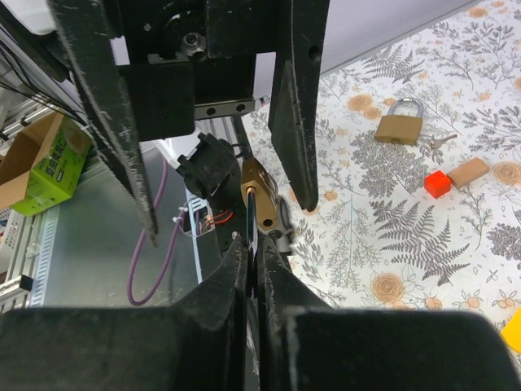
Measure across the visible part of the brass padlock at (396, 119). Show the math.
True size: about 6.5 cm
Endpoints: (381, 118), (422, 123)
Size in pixels = sqrt((422 - 381)^2 + (123 - 118)^2) = 41 px
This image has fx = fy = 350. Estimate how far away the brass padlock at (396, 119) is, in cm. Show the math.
Depth = focal length * true size / size in pixels = 350 * 6.5 / 41 = 55.5 cm
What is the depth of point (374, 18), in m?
0.772
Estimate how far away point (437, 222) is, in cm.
48.6
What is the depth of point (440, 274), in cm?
44.8
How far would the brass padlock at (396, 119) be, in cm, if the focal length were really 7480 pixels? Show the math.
Depth = focal length * true size / size in pixels = 7480 * 6.5 / 41 = 1185.9 cm
